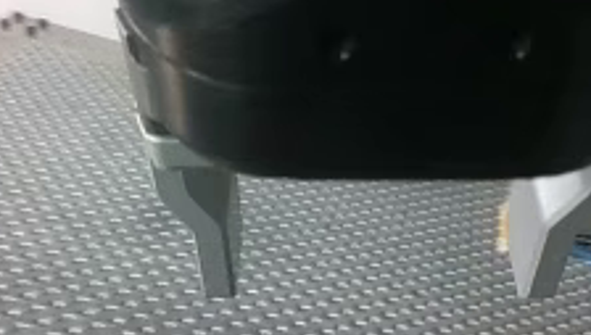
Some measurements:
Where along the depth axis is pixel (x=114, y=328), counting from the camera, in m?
Pixel (x=114, y=328) sits about 0.509 m away.
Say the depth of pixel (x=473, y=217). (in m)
Pixel (x=473, y=217) sits about 0.735 m away.
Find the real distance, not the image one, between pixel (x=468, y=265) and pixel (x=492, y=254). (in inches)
~1.3 in
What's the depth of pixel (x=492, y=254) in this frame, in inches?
Pixel (x=492, y=254) sits about 26.7 in away.
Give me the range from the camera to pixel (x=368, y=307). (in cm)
Roughly 57.8 cm.
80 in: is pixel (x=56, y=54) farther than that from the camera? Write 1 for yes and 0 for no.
0
